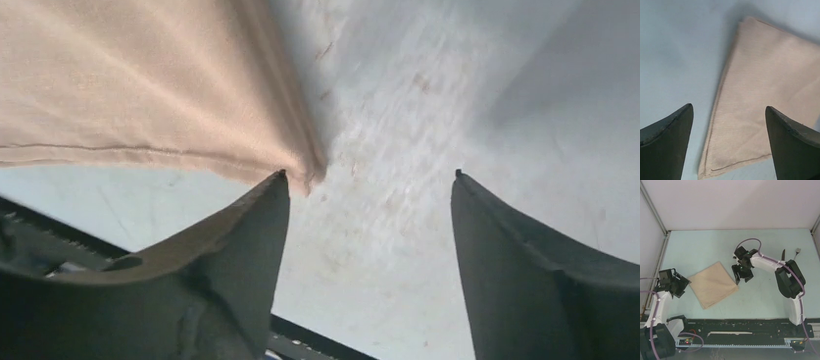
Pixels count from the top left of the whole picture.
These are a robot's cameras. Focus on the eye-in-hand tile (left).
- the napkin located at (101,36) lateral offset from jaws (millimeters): 108 to the left
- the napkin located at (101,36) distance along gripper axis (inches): 2
